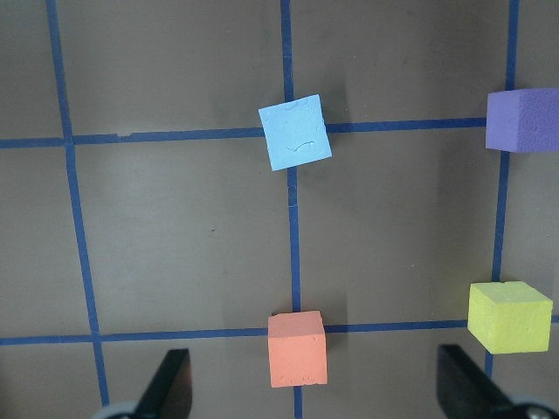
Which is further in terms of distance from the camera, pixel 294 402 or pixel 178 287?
pixel 294 402

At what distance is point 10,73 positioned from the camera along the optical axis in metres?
0.431

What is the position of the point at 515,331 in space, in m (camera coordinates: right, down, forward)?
(0.246, 0.128, 0.426)

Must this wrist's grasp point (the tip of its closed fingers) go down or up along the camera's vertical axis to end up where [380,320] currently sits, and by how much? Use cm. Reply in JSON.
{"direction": "down", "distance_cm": 7.7}

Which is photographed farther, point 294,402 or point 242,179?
point 294,402

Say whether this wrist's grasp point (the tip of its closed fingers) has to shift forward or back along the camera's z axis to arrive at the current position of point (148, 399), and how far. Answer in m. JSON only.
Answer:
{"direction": "back", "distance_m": 0.047}

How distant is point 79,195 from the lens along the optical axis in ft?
1.501

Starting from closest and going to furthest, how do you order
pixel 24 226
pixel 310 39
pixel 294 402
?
1. pixel 310 39
2. pixel 24 226
3. pixel 294 402

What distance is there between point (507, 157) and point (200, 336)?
411mm

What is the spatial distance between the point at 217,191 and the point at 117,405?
30.7 cm

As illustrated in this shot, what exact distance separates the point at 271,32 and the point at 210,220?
213 millimetres

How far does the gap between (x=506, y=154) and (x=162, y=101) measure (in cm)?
38.0

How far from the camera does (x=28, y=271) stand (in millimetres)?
476

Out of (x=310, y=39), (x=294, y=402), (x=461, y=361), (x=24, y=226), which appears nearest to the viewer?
(x=461, y=361)

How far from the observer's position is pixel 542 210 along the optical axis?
1.517 ft

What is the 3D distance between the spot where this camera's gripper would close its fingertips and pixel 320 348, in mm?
288

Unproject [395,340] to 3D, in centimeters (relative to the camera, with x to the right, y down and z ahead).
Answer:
(13.9, 16.0, 49.5)

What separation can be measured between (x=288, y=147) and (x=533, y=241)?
311mm

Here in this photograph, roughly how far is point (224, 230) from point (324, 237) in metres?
0.115

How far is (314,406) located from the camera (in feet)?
1.686

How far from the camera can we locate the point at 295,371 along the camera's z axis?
436 mm

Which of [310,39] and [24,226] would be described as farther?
[24,226]

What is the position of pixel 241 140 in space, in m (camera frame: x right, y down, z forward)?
(-0.044, -0.076, 0.446)

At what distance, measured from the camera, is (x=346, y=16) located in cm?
41.9

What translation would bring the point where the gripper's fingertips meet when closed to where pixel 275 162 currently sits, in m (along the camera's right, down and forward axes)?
(-0.017, -0.103, 0.232)

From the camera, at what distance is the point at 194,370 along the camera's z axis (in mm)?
503

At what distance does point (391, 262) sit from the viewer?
0.475 metres
